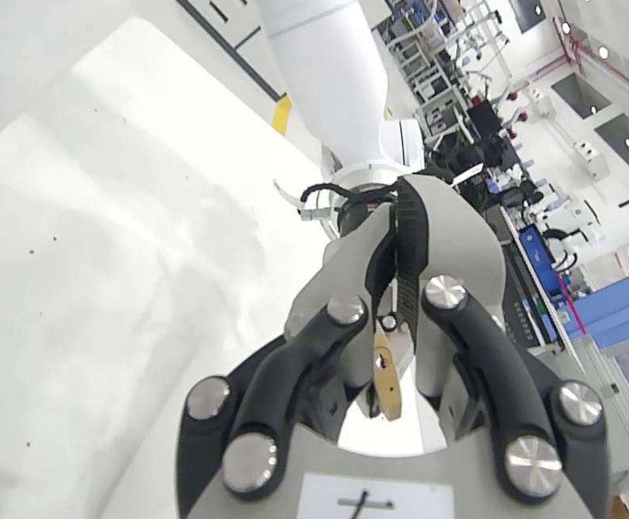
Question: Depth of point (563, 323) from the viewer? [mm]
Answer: 2872

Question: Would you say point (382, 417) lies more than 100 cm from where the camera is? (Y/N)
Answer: N

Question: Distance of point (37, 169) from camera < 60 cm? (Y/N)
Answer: Y

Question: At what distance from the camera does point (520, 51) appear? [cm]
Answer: 544.8

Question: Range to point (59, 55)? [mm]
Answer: 1367

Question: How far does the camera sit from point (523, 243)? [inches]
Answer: 118.4

